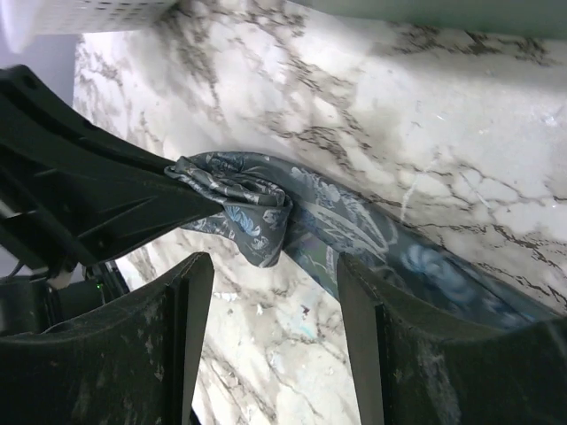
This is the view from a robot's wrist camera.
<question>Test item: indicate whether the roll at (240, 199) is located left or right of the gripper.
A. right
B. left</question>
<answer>B</answer>
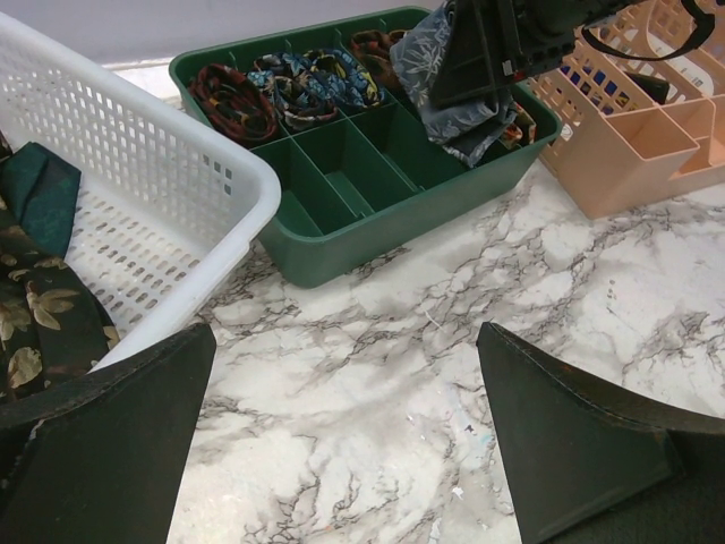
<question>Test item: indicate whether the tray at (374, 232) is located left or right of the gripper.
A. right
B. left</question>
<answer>A</answer>
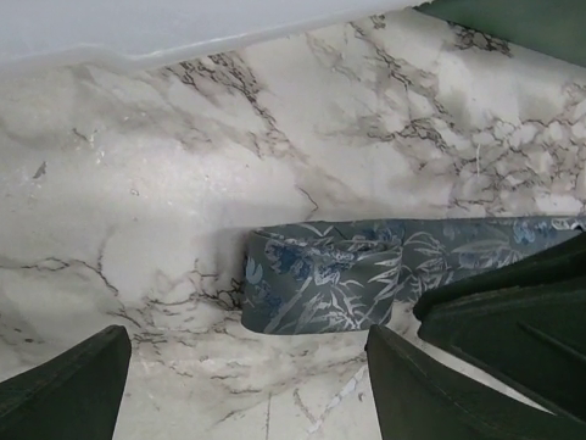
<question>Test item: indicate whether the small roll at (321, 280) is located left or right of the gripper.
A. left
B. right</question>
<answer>B</answer>
